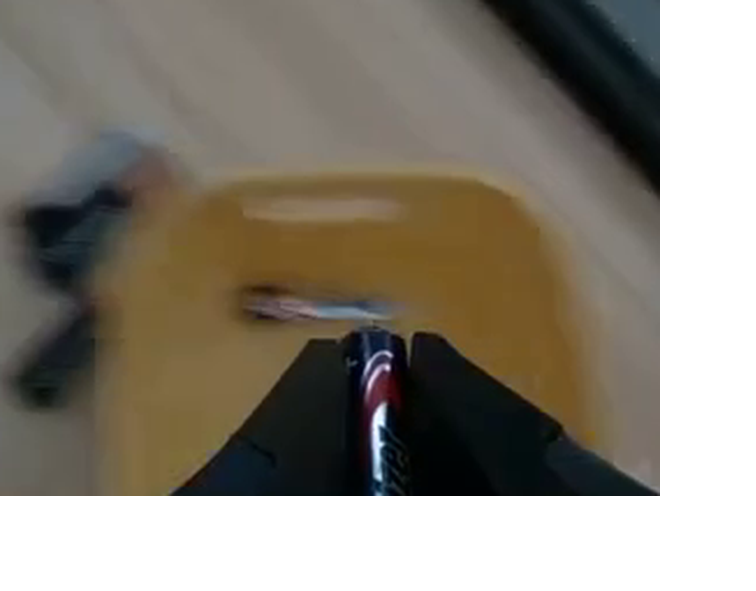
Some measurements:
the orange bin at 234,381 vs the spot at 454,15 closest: The orange bin at 234,381
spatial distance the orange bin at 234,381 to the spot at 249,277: 3 centimeters
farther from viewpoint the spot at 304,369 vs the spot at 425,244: The spot at 425,244
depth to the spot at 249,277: 20 centimeters
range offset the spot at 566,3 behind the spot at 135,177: 4 centimeters
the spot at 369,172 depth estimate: 17 centimeters
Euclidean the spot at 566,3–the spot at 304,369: 20 centimeters
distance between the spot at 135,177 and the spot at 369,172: 8 centimeters
